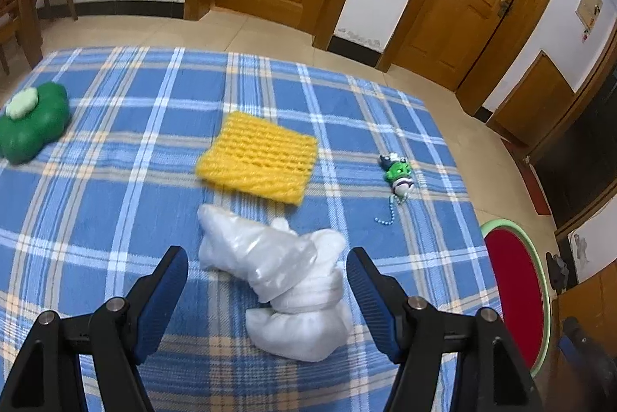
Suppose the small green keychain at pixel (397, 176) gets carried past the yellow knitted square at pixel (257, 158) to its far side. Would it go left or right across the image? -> Left
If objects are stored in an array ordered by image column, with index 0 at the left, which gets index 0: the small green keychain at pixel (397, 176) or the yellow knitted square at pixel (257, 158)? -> The yellow knitted square
